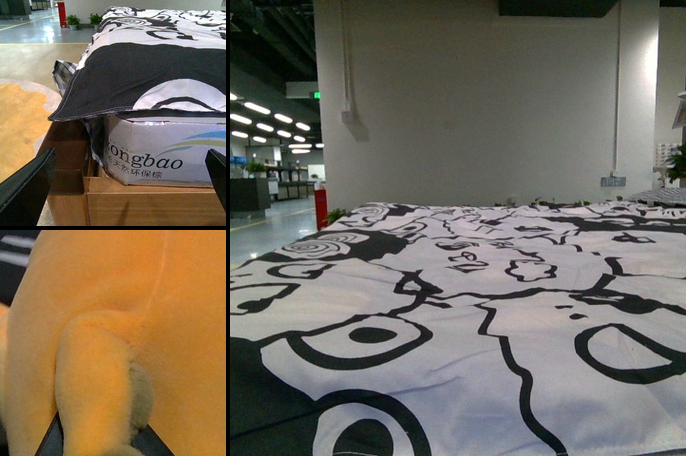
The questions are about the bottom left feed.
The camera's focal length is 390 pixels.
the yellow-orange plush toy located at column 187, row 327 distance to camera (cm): 10.2
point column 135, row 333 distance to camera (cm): 9.5
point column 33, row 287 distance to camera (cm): 11.7
